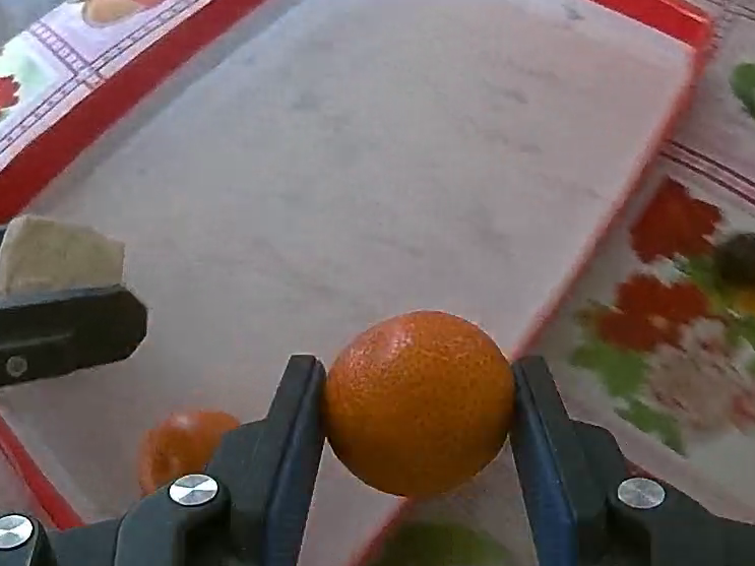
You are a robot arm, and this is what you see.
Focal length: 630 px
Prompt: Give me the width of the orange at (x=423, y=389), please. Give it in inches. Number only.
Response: 1.3

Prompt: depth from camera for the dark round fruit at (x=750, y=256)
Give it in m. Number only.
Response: 0.185

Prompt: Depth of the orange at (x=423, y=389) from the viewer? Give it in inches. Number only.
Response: 3.9

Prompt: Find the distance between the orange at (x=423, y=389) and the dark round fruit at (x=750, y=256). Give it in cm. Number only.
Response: 14.1

